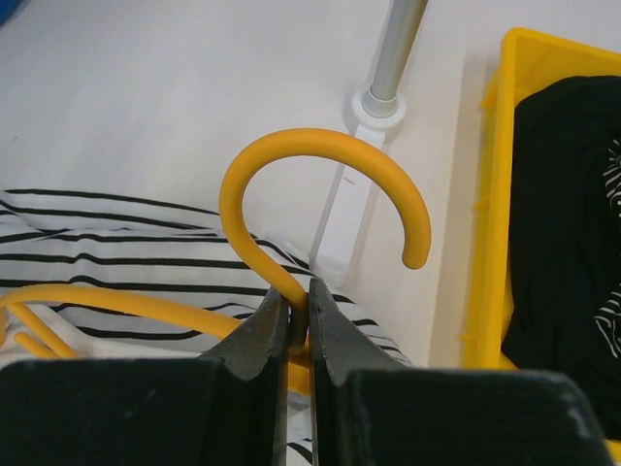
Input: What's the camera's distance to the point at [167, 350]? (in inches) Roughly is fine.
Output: 11 in or so.
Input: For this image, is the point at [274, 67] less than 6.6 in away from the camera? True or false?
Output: False.
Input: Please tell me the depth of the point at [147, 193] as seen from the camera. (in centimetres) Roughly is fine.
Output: It's roughly 35 cm from the lens.
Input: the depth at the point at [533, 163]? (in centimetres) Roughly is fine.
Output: Its depth is about 35 cm.
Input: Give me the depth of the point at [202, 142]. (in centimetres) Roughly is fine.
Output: 37 cm or so.
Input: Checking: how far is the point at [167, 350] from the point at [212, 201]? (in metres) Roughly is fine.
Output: roughly 0.14 m
